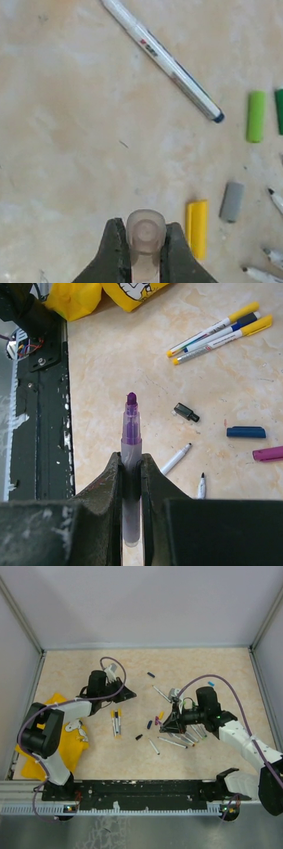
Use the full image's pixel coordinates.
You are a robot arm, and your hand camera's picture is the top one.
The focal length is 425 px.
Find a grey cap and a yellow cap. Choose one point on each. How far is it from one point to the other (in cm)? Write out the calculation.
Grey cap: pixel (232, 201), depth ≈ 32.3 cm
Yellow cap: pixel (195, 230), depth ≈ 29.1 cm
Offset across the image ≈ 3.7 cm
Depth offset = 32.3 - 29.1 = 3.2 cm
Total distance = sqrt(offset across the image^2 + depth offset^2) = sqrt(3.7^2 + 3.2^2) = 4.9 cm
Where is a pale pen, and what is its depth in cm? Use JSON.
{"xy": [144, 233], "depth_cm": 12.6}
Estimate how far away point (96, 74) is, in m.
0.242
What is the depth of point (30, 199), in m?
0.212
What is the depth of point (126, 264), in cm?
10.4
